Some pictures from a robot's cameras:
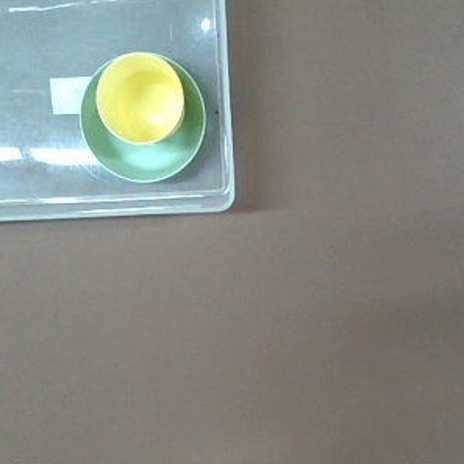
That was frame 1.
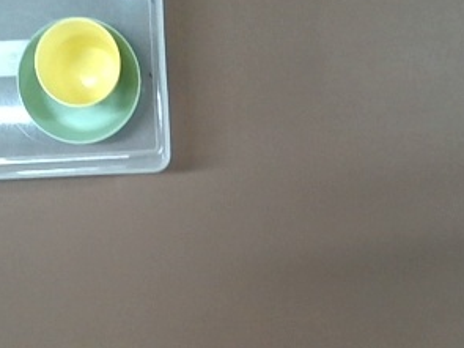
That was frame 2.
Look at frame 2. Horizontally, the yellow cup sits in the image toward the left.
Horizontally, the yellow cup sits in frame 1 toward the left.
